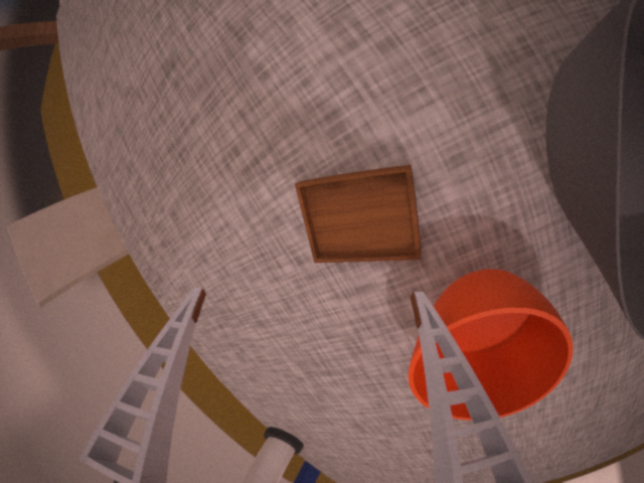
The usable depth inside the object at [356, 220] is 0.008 m.
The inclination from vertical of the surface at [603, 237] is 5 degrees.
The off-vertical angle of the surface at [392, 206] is 90 degrees.
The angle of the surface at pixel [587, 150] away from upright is 7 degrees.
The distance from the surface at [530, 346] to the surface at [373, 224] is 0.177 m.
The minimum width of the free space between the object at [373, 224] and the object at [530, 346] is 0.032 m.
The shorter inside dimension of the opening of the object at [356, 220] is 0.063 m.
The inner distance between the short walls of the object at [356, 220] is 0.083 m.
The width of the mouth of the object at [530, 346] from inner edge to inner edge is 0.115 m.
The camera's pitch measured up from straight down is 33 degrees.
